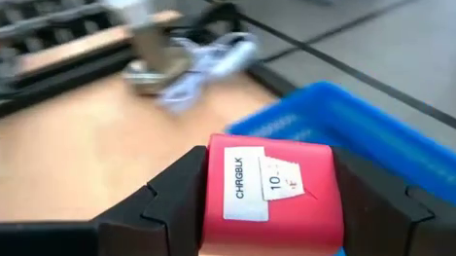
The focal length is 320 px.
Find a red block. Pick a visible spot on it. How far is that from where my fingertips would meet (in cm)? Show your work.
Where the fingertips would meet: pixel (263, 157), depth ~ 10.9 cm
Red block: pixel (271, 196), depth ~ 8.4 cm
Ahead = object depth - fingertip depth = 8.4 - 10.9 = -2.5 cm
Right of the fingertips ~ 0.0 cm
Down from the fingertips ~ 0.6 cm
Total distance = sqrt(ahead**2 + right**2 + down**2) = sqrt((-2.5)**2 + 0.0**2 + 0.6**2) = 2.6 cm
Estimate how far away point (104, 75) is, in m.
0.485
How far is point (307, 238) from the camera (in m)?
0.081
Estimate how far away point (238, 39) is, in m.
0.429
